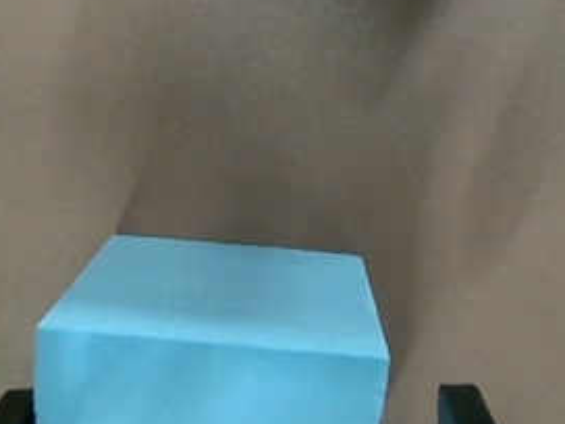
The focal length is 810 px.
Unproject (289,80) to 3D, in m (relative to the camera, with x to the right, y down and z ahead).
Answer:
(0.002, -0.031, 0.185)

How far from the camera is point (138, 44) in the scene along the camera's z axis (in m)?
0.18

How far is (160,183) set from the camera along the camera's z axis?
0.629 ft

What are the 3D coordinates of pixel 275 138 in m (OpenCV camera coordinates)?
(-0.002, -0.018, 0.188)

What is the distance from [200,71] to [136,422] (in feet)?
0.27

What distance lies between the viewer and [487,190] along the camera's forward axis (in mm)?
190

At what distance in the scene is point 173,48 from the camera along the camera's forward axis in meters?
0.18

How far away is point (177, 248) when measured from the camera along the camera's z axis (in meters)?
0.19

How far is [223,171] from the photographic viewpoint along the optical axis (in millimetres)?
191

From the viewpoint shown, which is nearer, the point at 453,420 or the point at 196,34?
the point at 453,420

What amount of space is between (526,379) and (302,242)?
6.5cm

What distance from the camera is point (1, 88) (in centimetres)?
18.7

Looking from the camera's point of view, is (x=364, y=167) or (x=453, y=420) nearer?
(x=453, y=420)

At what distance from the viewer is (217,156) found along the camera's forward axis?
0.623ft

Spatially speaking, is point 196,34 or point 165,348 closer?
point 165,348

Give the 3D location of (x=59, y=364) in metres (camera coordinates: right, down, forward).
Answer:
(-0.037, 0.025, 0.137)

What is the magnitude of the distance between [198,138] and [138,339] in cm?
6.6

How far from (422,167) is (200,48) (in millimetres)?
59

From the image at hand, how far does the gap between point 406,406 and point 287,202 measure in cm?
5.9

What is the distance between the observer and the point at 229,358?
13.7cm
